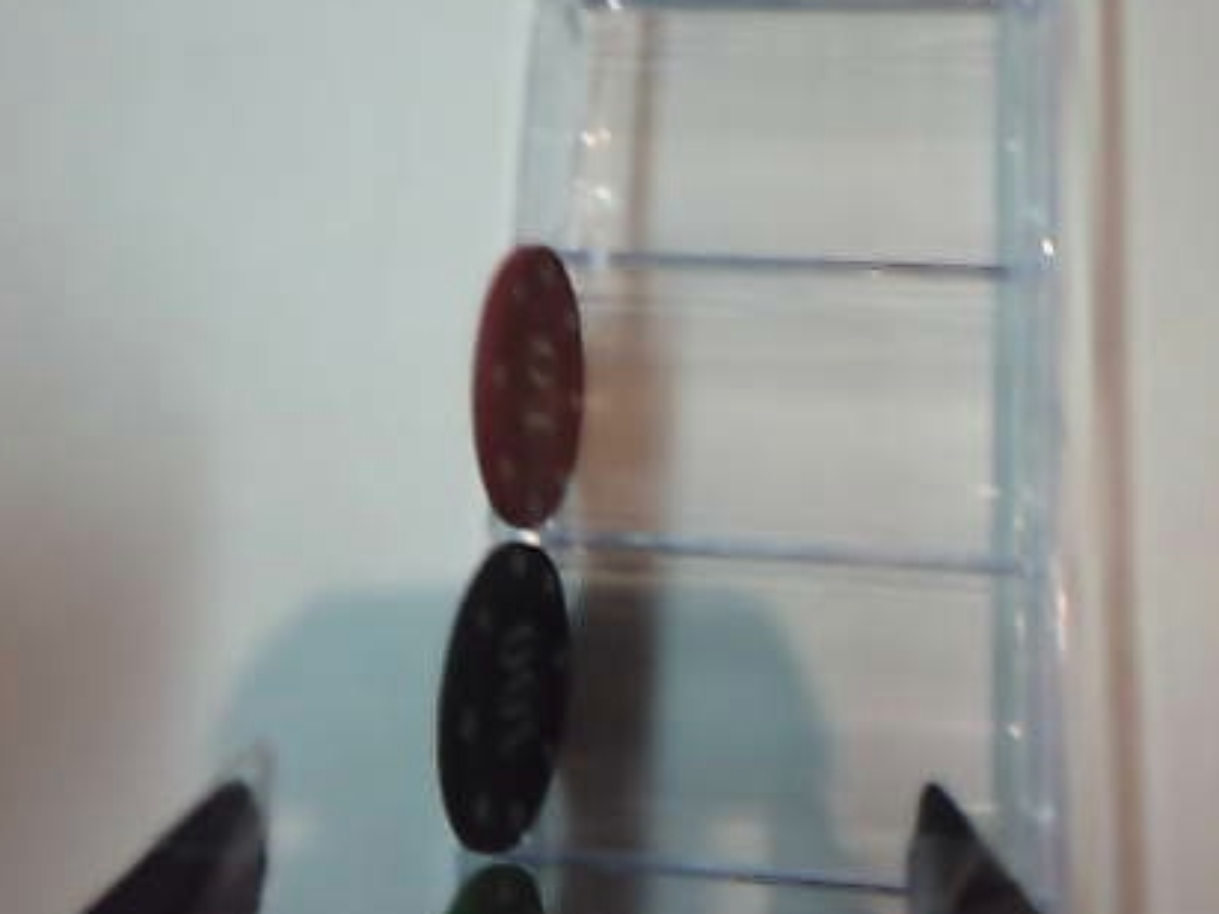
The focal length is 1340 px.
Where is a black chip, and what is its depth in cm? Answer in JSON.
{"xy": [505, 692], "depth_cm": 17.1}
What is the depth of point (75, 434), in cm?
21.4
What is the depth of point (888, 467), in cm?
19.8
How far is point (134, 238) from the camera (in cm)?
22.0
